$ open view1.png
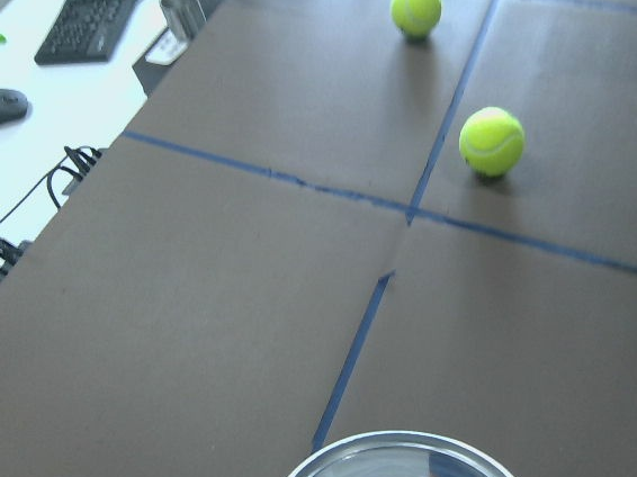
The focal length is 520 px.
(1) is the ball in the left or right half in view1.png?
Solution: right
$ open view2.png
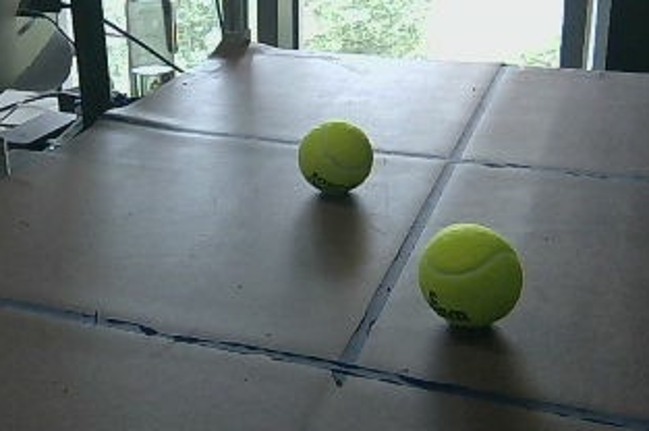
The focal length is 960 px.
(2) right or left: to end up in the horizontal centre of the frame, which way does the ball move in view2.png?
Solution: left
